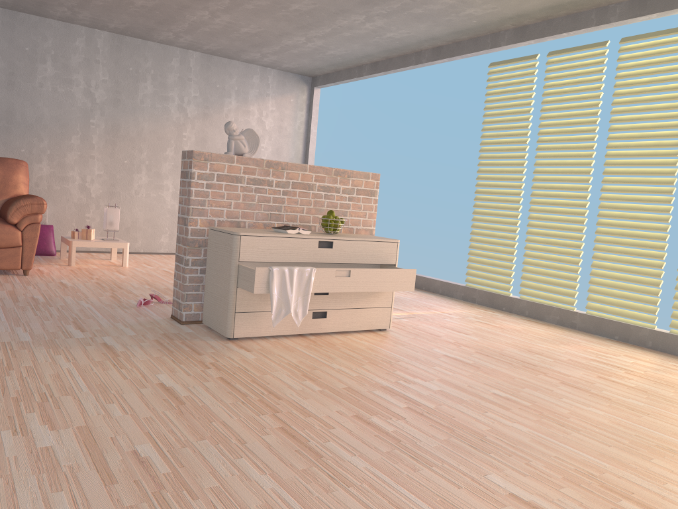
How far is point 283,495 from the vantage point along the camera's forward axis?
64.7 inches

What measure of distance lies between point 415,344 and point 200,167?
1.69m

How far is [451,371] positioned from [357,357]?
50 centimetres

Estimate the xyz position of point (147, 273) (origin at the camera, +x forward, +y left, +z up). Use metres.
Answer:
(5.53, 1.80, -0.18)

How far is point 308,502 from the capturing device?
162 centimetres

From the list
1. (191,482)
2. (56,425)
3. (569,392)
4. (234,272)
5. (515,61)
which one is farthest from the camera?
(515,61)

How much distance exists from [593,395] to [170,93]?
5.84 m

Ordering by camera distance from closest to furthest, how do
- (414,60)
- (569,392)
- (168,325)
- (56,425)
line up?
(56,425), (569,392), (168,325), (414,60)

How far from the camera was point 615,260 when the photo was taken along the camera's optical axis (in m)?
4.35

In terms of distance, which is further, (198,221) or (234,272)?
(198,221)

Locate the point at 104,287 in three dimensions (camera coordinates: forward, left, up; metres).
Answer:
(4.61, 1.84, -0.26)

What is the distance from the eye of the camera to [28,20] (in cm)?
608

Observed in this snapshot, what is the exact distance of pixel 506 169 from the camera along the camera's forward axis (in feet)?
17.1

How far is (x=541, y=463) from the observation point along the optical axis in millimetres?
2012

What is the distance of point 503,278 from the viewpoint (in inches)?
206

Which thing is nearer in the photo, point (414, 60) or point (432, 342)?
point (432, 342)

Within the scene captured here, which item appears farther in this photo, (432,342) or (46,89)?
(46,89)

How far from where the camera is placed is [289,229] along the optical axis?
138 inches

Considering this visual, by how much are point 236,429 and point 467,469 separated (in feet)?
2.62

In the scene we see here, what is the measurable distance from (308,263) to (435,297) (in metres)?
2.30

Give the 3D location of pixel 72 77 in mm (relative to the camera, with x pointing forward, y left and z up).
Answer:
(6375, 2893, 1916)

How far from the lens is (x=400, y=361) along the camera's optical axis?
318 centimetres

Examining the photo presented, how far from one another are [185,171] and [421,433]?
7.30 ft
